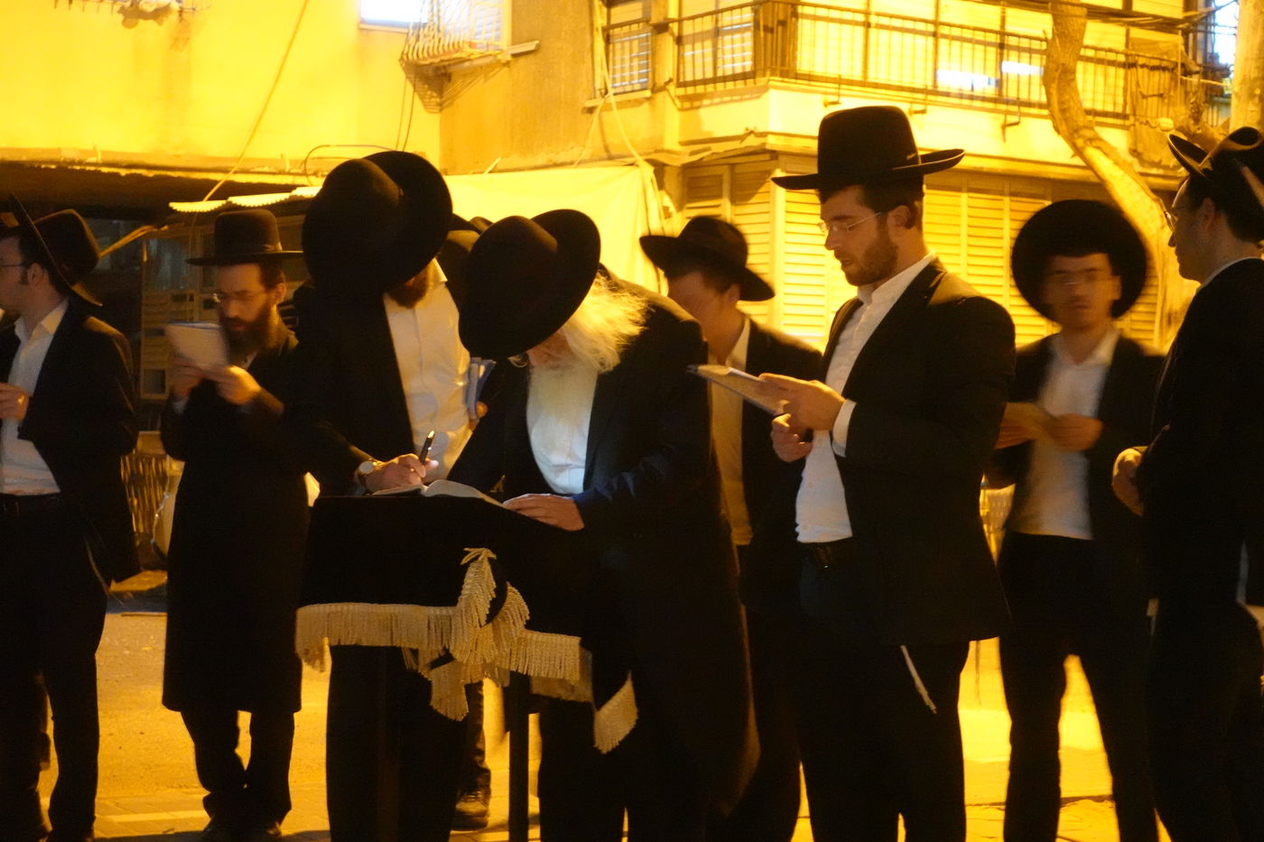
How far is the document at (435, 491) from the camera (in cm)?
500.0
